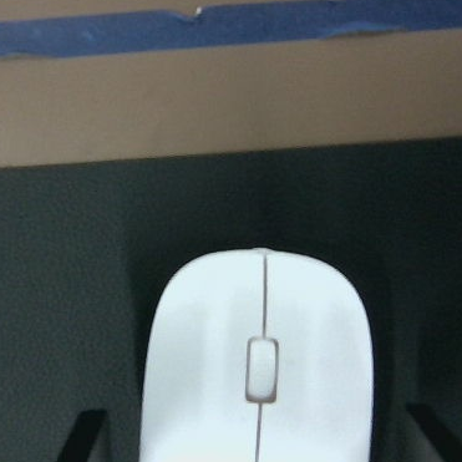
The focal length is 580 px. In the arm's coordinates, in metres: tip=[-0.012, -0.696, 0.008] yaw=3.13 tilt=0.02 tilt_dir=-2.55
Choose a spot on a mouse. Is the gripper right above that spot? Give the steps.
Mouse: pixel (258, 410)
Going straight down, the gripper lands at: (251, 428)
Error right in the picture ≈ 0.001 m
Error up in the picture ≈ 0.011 m
Picture right, in the arm's axes = (cos(yaw), sin(yaw)) = (cos(3.13), sin(3.13)) = (-1.000, 0.012)
Picture up, in the arm's axes = (-sin(yaw), cos(yaw)) = (-0.012, -1.000)
Move = error right · picture right + error up · picture up = 0.001 · (-1.000, 0.012) + 0.011 · (-0.012, -1.000) = (-0.001, -0.011) m
Goal = tip + move = (-0.012, -0.696) + (-0.001, -0.011) = (-0.013, -0.707) m
Distance to move = √((-0.001)² + (-0.011)²) = 0.011 m
Lined up (within 0.02 m)? 0.011 < 0.02, so yes
